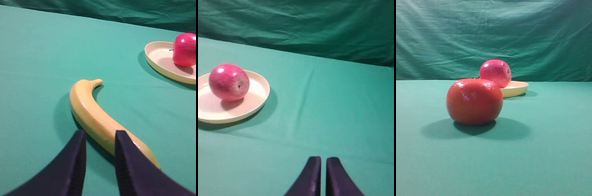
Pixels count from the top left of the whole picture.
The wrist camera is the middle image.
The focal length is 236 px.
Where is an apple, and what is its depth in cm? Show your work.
Pixel: (229, 81)
Edges: (217, 96), (240, 68)
Span in pixels = √((240 - 217)² + (96 - 68)²) = 36 px
Physical span ≈ 7.8 cm
Distance from the camera = focal length · physical span / span in pixels = 236 · 7.8 / 36 = 51.1 cm
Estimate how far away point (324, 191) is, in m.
0.390
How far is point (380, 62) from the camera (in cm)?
75.2
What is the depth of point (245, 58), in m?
0.690
